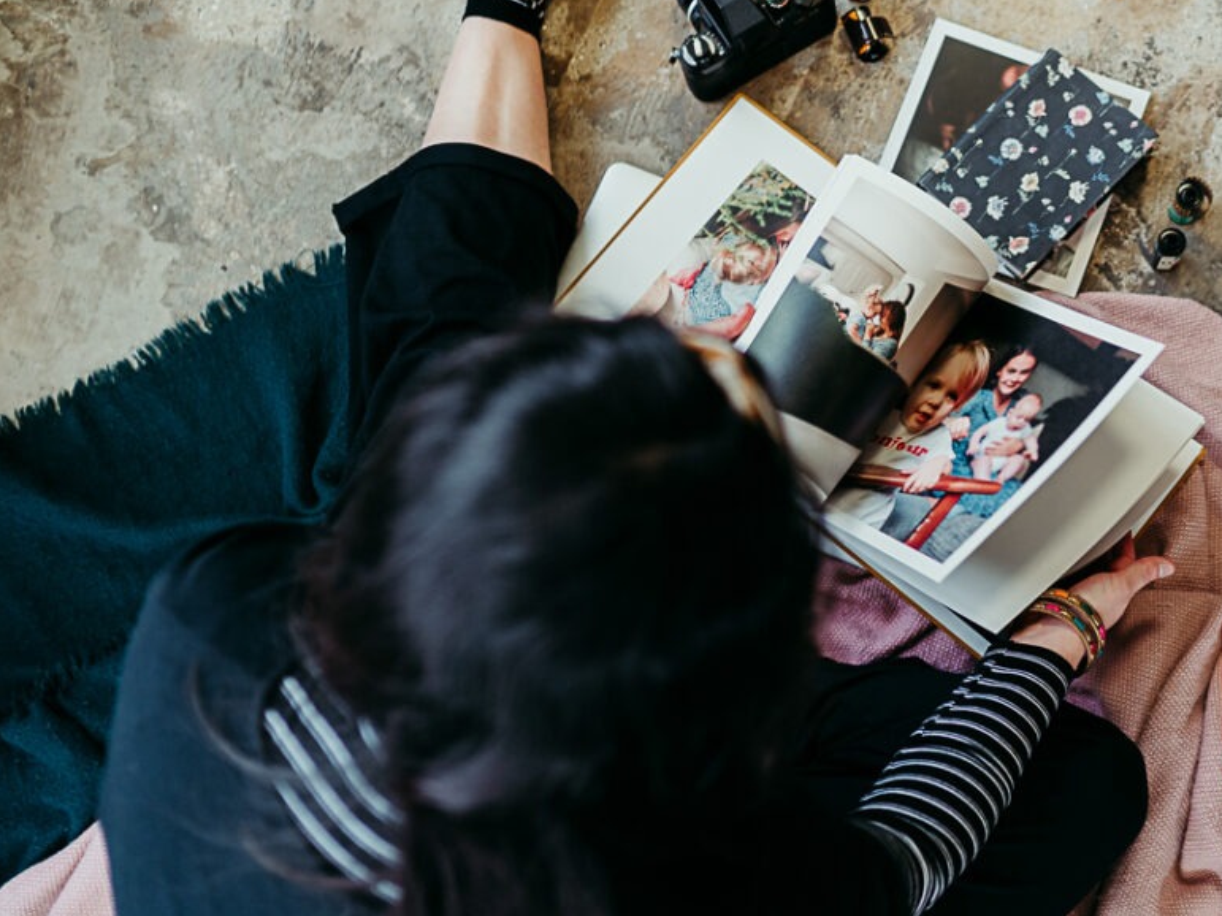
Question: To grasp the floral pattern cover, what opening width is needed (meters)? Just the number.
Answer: 0.11

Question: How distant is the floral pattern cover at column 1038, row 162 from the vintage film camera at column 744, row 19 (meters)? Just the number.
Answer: 0.26

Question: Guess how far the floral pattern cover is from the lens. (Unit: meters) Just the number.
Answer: 1.25

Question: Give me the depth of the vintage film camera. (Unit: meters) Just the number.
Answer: 1.26

